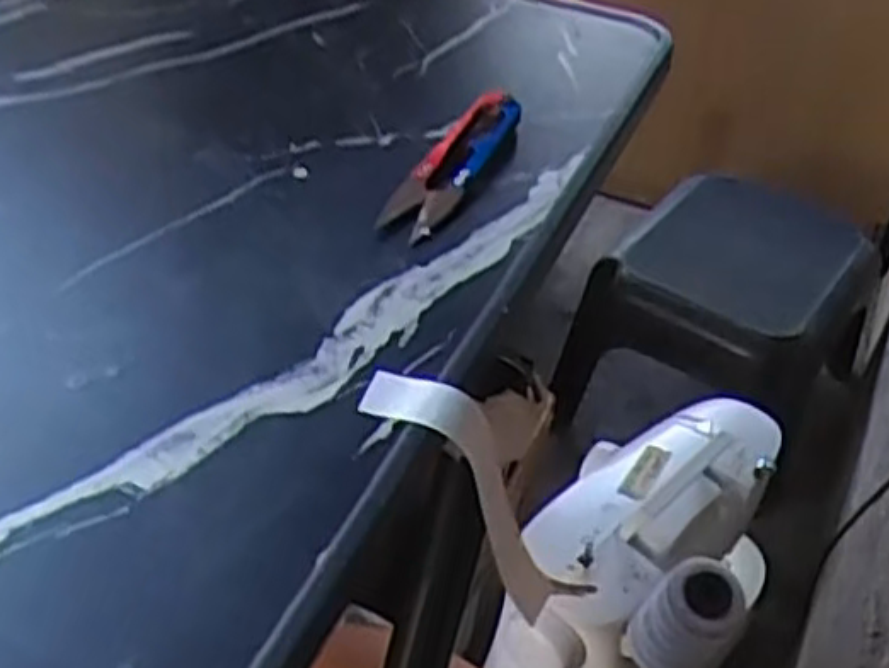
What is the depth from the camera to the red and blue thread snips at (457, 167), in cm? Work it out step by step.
Edges: (497, 90), (380, 230)
Physical size across the view ≈ 7.2 cm
Size in the image = √((497 - 380)² + (230 - 90)²) = 182 px
Focal length ≈ 1070 px
Distance = focal length × physical size / size in the image = 1070 × 7.2 / 182 = 42.3 cm
